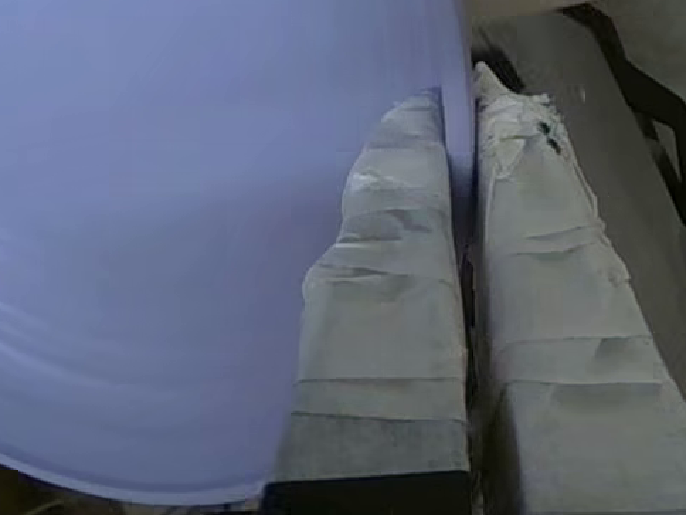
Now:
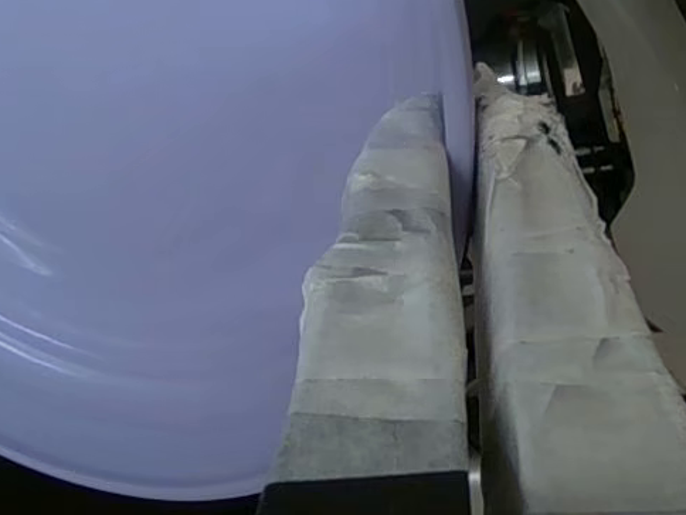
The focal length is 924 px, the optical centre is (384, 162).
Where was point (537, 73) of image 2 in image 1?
hidden
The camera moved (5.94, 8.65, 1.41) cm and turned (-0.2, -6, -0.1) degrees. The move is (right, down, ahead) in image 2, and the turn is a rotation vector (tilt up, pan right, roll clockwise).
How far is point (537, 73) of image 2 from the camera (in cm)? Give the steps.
Same point in image 1: hidden, so can't triangulate
Depth ≈ 98.0 cm
